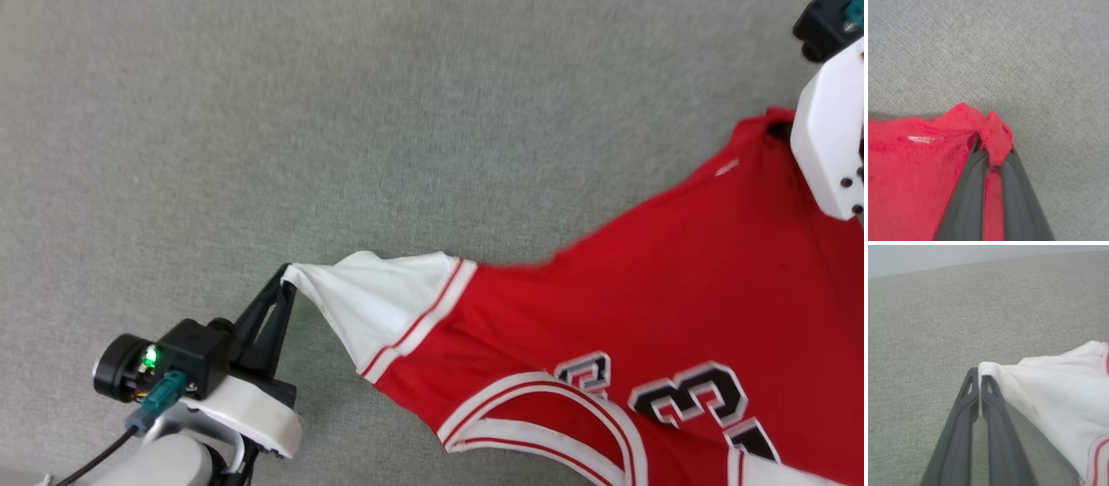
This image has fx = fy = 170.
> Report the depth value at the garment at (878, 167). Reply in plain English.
Close to 0.138 m.
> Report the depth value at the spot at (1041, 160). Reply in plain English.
Close to 0.153 m.
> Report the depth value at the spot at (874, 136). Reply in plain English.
Close to 0.134 m.
